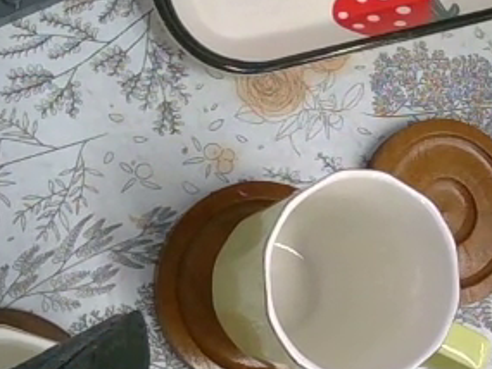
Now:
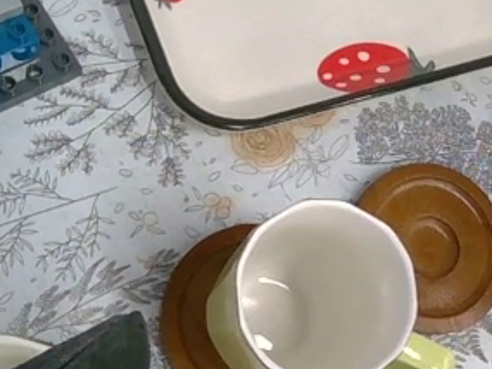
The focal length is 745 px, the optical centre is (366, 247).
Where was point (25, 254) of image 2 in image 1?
[0, 209]
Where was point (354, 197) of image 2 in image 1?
[368, 154]
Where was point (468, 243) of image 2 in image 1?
[486, 209]
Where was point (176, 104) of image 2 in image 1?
[176, 40]
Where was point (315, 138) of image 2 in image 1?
[327, 85]
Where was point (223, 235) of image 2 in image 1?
[226, 193]
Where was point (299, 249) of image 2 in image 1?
[319, 217]
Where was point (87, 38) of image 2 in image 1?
out of view
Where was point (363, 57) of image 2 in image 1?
out of view
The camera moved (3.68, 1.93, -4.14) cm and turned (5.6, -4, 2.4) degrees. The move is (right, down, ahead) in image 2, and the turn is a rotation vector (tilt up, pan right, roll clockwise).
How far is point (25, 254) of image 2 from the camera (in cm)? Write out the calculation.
In image 1: (0, 209)
Lens distortion: small
Without the rotation = (0, 209) rotated by (-5.6, 4, -2.4) degrees = (63, 296)
Disparity in y = 296 − 254 = 42 px
Pixels from centre = 296 − 247 = 49 px
Depth = (focal length × move down − pixels from centre × move ahead) / disparity = (745 × 1.93 − 49 × (-4.14)) / 42 = (1437.85 − (-202.86)) / 42 = 1640.71 / 42 = 39.1 cm
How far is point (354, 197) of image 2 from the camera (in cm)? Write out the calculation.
In image 1: (368, 154)
Lens distortion: small
Without the rotation = (368, 154) rotated by (-5.6, 4, -2.4) degrees = (418, 226)
Disparity in x = 418 − 354 = 64 px
Pixels from centre = 418 − 366 = 52 px
Depth = (focal length × move right − pixels from centre × move ahead) / disparity = (745 × 3.68 − 52 × (-4.14)) / 64 = (2741.6 − (-215.28)) / 64 = 2956.88 / 64 = 46.2 cm
